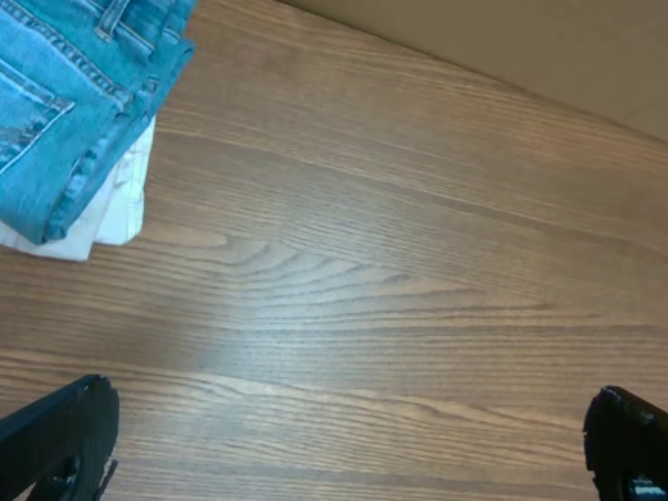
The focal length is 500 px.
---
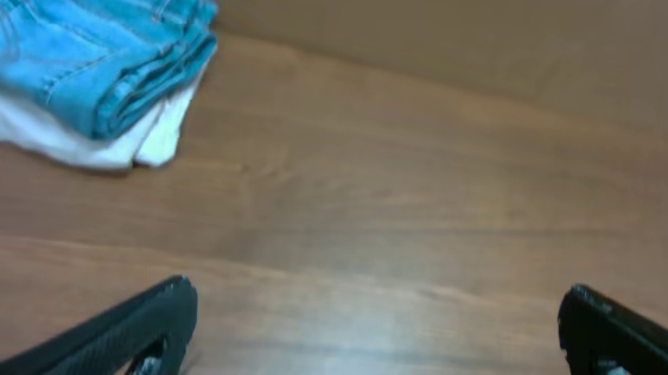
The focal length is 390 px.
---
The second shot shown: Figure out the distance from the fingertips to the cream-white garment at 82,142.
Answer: roughly 0.413m
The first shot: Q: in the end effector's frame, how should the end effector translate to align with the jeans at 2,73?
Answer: 0.244m to the left, 0.019m up
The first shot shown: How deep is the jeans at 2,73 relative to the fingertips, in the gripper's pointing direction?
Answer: roughly 0.279m
